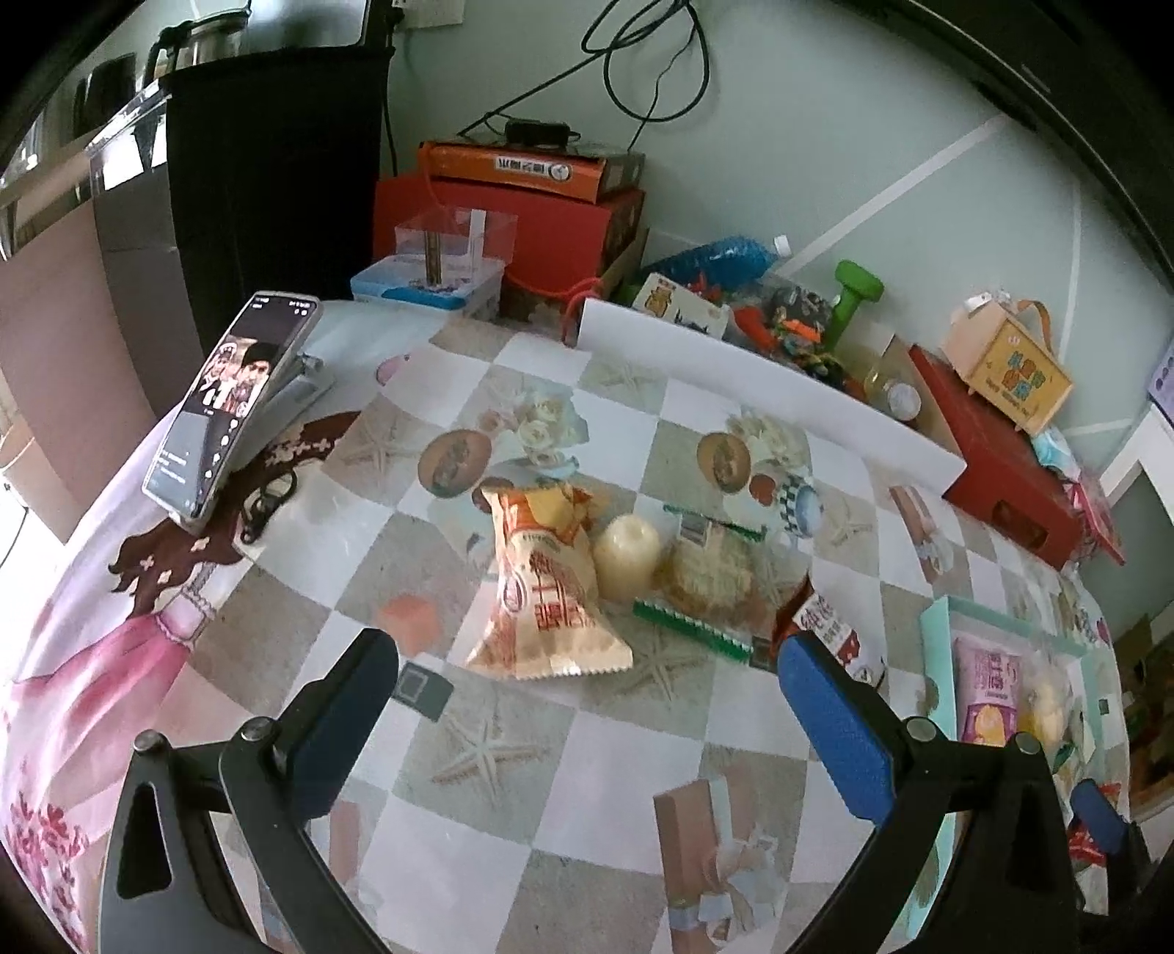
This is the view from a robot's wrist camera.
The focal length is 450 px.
What's the distance from my viewpoint to the orange snack bag at pixel x=547, y=588?
17.4 centimetres

will need to grip the pale round cake at pixel x=626, y=556, how wide is it
3.2 centimetres

I want the one farther from the camera, the checkered tablecloth at pixel x=588, y=749 or the phone at pixel x=232, y=404.
the phone

How far away does the pale round cake at pixel x=626, y=556 sit from the point where this was shot?
20.6 centimetres

